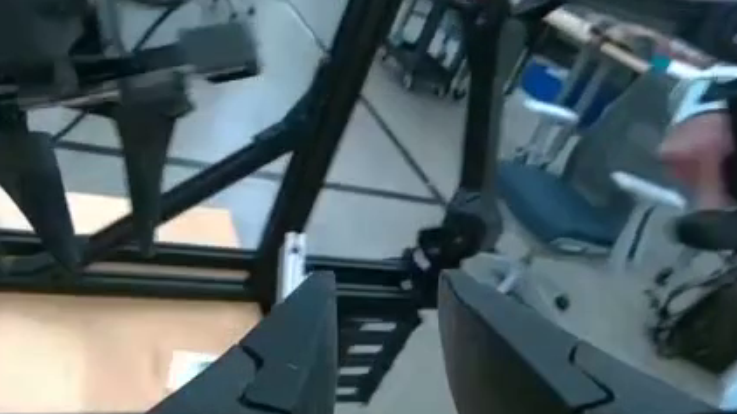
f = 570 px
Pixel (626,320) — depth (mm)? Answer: roughly 2830 millimetres
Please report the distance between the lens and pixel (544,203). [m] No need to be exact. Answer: roughly 2.18 metres
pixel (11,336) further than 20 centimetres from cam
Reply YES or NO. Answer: YES
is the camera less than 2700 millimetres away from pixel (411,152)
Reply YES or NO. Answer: NO
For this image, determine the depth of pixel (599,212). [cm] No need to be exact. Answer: roughly 232 centimetres
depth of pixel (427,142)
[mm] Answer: roughly 3744 millimetres
